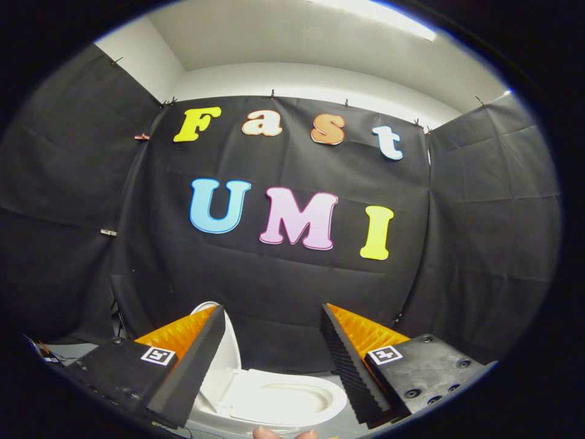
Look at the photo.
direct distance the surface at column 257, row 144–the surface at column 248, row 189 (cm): 32
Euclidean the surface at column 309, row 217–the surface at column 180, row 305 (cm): 98
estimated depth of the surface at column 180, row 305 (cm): 94
